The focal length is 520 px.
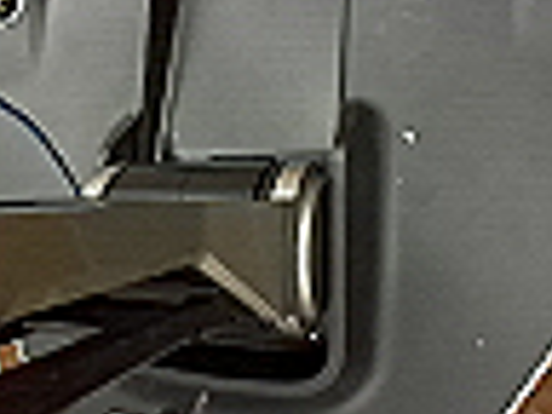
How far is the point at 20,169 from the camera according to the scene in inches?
21.04

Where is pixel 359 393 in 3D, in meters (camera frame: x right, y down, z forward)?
(0.059, 0.133, 0.368)

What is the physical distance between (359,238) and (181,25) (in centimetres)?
27.4

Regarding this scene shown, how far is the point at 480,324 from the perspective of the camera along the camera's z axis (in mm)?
353

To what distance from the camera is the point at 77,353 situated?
185mm

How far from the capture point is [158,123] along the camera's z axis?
0.49 metres

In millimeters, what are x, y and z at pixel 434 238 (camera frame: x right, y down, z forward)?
(112, 22, 366)

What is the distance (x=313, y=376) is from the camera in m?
0.36

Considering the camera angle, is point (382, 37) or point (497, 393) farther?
point (382, 37)

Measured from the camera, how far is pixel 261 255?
0.967 ft

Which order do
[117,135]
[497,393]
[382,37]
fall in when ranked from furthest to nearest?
[117,135] → [382,37] → [497,393]

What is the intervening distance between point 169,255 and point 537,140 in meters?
0.27

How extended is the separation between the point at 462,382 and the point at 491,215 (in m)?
0.12

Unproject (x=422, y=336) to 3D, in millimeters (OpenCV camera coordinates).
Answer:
(102, 90, 361)

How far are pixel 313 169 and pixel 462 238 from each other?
11.6cm

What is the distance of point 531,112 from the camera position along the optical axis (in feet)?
1.18

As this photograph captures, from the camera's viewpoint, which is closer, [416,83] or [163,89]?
[416,83]

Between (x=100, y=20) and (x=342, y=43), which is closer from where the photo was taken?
(x=342, y=43)

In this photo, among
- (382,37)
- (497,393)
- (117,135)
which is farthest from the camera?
(117,135)

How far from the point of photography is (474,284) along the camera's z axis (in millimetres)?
357

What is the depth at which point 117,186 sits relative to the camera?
36.3 centimetres

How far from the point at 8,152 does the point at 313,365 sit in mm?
386

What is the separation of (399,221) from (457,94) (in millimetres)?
102
